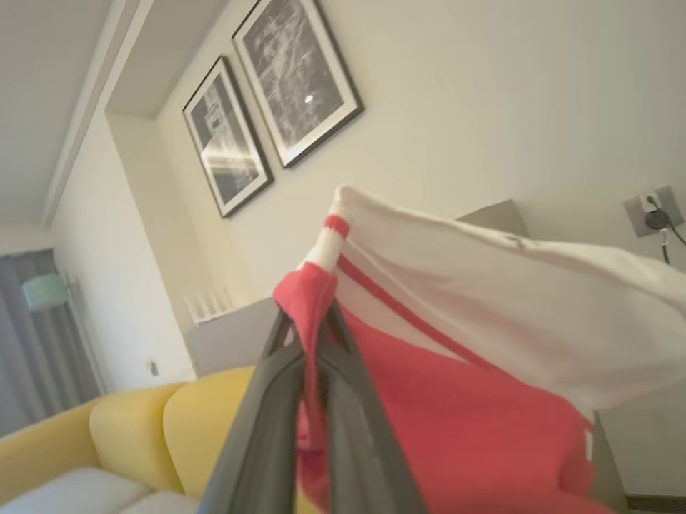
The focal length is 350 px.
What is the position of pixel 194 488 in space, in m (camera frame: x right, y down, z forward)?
(-0.544, 0.853, 1.181)

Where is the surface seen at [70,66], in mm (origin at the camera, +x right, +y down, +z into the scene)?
(-1440, -1022, 1709)

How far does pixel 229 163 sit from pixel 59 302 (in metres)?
2.063

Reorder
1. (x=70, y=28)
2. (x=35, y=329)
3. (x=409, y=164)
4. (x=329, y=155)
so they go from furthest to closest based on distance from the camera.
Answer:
(x=35, y=329) → (x=70, y=28) → (x=329, y=155) → (x=409, y=164)

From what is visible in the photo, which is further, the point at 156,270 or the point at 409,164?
the point at 156,270

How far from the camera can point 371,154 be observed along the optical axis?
4.037 feet

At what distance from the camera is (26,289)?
2337 mm

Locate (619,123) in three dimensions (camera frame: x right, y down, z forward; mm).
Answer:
(637, -309, 857)

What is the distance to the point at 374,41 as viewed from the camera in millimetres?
1167

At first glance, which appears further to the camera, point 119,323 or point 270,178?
point 119,323

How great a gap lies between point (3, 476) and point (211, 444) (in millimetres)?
1736

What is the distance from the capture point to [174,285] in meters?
1.740

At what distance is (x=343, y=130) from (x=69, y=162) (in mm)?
2116

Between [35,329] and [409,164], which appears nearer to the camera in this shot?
[409,164]

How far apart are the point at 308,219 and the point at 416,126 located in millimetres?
546

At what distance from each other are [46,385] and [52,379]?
63mm

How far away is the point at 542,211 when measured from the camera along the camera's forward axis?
3.168ft

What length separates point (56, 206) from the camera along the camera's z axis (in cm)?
264.5

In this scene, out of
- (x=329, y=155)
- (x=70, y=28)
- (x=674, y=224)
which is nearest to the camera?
(x=674, y=224)

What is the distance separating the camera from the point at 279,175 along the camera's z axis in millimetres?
1502

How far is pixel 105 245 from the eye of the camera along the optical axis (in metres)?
2.106

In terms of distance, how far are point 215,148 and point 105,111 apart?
73.0 centimetres

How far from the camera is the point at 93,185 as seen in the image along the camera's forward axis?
2069 millimetres
